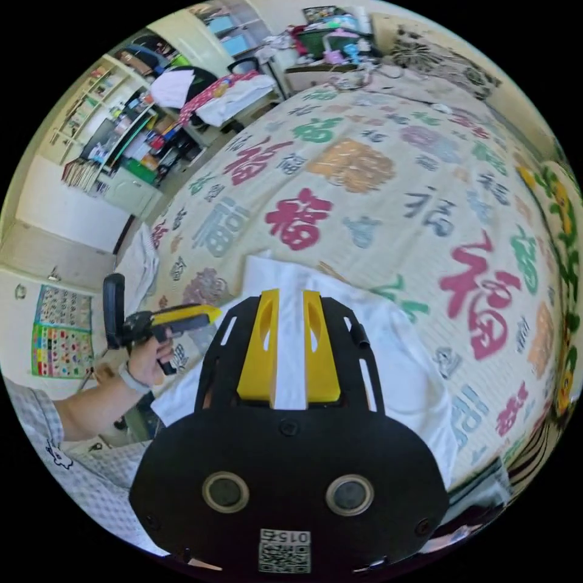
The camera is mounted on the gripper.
Is pixel 382,440 nearer the camera than pixel 282,394, or is it the reverse? Format: JSON Answer: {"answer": "pixel 382,440"}
Guess how far pixel 319,276 is from the lens. (in meters) Format: JSON Answer: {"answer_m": 0.280}
distance camera pixel 307,204
(in meters) Format: JSON Answer: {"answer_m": 0.315}
Could you tell me how far apart pixel 441,303 and pixel 382,440 really are? (in meters) Format: JSON Answer: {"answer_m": 0.267}
Give me the depth of pixel 323,192. (in meters) Format: JSON Answer: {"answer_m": 0.310}
